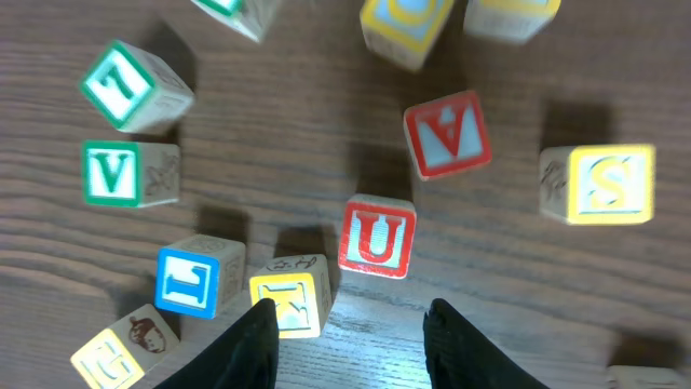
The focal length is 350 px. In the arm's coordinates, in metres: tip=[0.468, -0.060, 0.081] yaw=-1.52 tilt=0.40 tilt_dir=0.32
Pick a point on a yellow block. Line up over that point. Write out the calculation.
Yellow block: pixel (286, 287)
Going straight down, the gripper lands at: (360, 264)
Offset right in the picture ~ -0.033 m
Offset up in the picture ~ -0.011 m
Picture right, in the arm's axes = (cos(yaw), sin(yaw)) = (cos(-1.52), sin(-1.52)) = (0.051, -0.999)
Picture up, in the arm's axes = (-sin(yaw), cos(yaw)) = (0.999, 0.051)
Move = offset right * picture right + offset up * picture up = -0.033 * (0.051, -0.999) + (-0.011) * (0.999, 0.051) = (-0.013, 0.032) m
Target = tip + move = (0.468, -0.060) + (-0.013, 0.032) = (0.455, -0.028) m
Length of the move = sqrt((-0.013)**2 + 0.032**2) = 0.035 m
Lined up already (within 0.02 m)? 0.035 >= 0.02, so no
